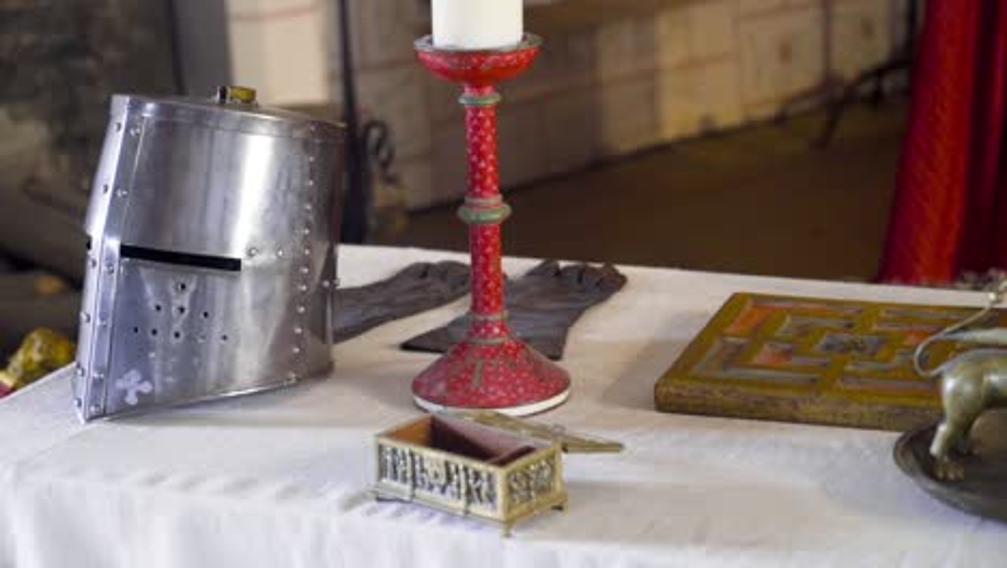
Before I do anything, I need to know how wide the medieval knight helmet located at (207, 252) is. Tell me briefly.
Maybe 0.23 m.
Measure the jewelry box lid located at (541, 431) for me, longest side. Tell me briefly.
Roughly 0.16 m.
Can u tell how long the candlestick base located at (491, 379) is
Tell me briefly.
0.14 m.
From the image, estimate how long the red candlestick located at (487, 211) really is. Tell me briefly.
It measures roughly 0.33 m.
